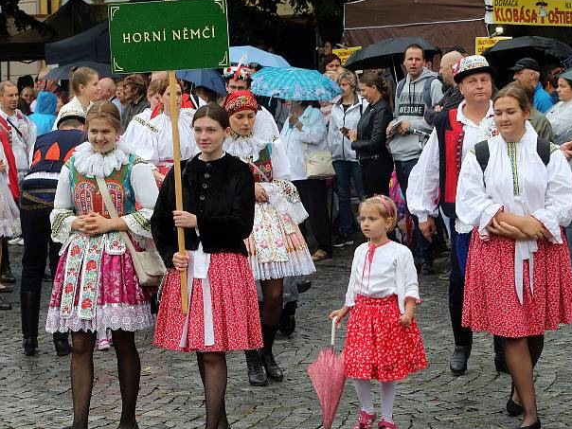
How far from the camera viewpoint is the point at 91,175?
22.3ft

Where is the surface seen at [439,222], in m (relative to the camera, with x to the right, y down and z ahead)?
(1.67, 0.08, 12.96)

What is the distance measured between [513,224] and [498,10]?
371 inches

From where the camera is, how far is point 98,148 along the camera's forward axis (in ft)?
22.4

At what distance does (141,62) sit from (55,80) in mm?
10751

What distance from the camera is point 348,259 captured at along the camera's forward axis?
13.7m

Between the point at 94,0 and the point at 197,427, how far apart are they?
2553 centimetres

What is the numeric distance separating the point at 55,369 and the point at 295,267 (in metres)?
1.97

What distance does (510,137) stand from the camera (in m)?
6.71

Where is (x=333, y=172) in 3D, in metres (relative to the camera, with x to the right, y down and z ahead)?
(0.54, -0.47, 13.65)

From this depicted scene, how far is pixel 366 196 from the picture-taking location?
1312cm

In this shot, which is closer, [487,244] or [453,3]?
[487,244]

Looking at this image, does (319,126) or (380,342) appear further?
(319,126)

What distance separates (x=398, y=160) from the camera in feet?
40.3

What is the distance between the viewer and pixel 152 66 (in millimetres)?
6642

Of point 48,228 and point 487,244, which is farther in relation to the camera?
point 48,228

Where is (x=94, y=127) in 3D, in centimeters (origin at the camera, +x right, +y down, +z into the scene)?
(-108, -49, 677)

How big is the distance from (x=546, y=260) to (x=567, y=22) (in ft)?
32.2

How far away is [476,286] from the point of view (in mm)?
6779

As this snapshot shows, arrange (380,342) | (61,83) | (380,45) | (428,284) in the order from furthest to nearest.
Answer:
1. (61,83)
2. (380,45)
3. (428,284)
4. (380,342)

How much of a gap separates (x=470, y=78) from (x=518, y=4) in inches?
317

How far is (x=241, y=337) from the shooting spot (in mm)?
6512

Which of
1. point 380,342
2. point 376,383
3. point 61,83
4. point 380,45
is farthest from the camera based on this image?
point 61,83
